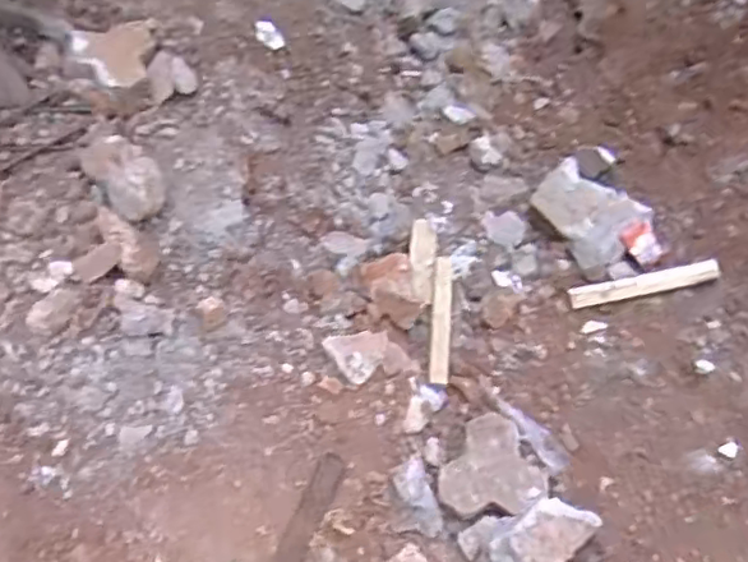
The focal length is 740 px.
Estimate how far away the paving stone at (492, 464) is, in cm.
133.9
